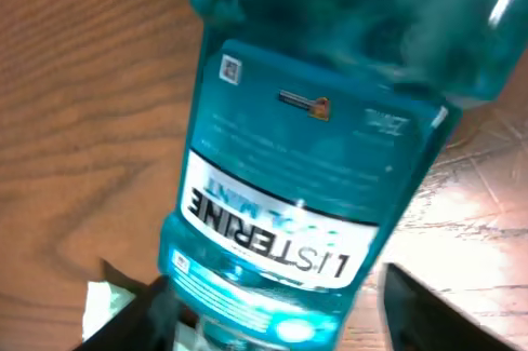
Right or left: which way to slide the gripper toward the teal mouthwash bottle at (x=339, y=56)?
Right
